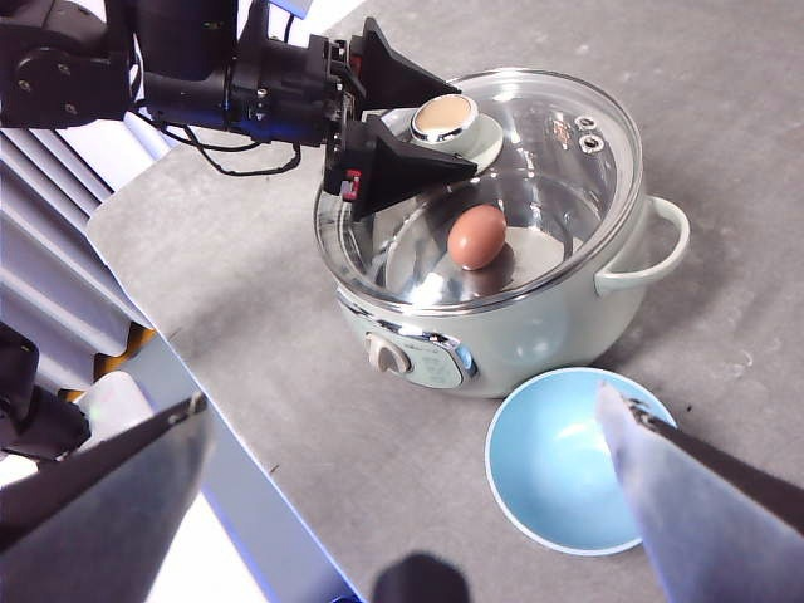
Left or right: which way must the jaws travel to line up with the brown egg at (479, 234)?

right

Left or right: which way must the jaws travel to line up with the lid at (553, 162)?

right

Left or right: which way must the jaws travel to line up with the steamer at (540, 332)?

right

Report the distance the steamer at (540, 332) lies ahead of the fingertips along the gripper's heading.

22.1 cm

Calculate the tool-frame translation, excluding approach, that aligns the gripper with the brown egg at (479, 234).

right: 5.6 cm; down: 4.5 cm

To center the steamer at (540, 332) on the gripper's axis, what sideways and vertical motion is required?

right: 8.5 cm; down: 8.1 cm

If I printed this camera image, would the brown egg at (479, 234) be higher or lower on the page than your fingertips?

higher

